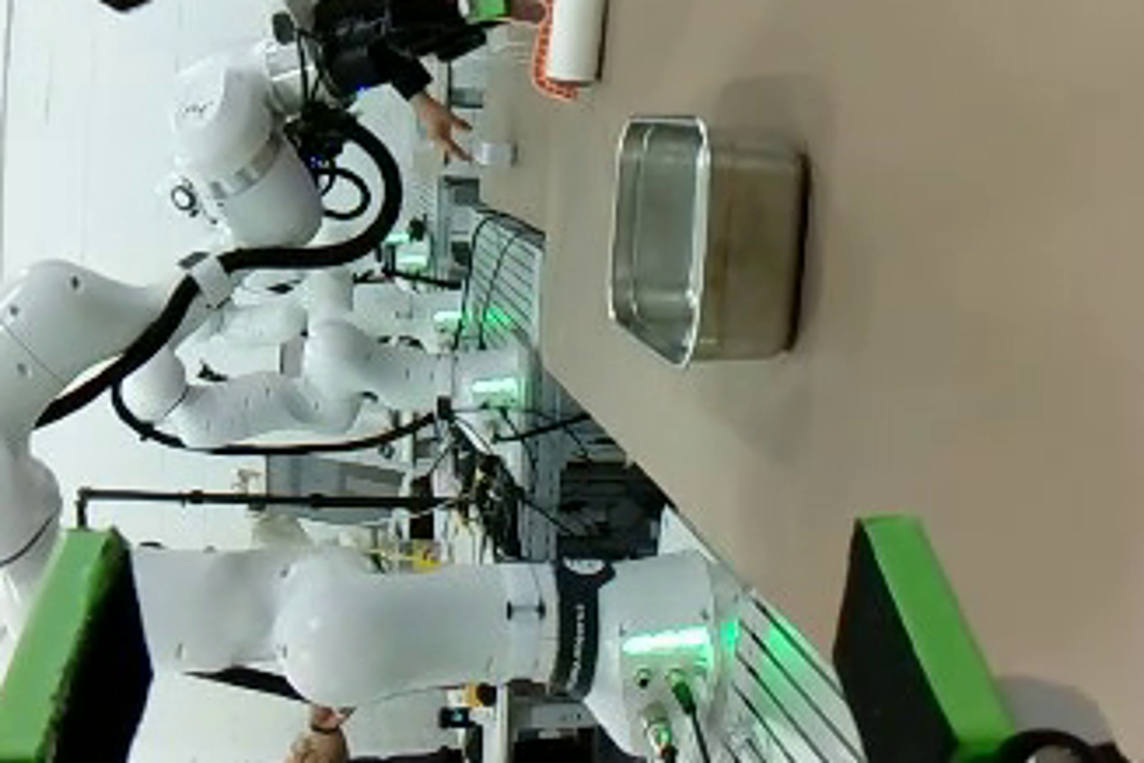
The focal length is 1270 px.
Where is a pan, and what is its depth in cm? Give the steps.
Location: (711, 243)
Endpoints: (700, 363), (715, 126)
Size in the image = sqrt((715 - 700)^2 + (363 - 126)^2) = 237 px
Actual size: about 11.6 cm
Distance = focal length * actual size / size in the image = 1270 * 11.6 / 237 = 62.2 cm
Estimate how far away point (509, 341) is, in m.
2.434
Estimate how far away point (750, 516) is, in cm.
66.9
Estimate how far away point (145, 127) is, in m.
4.725
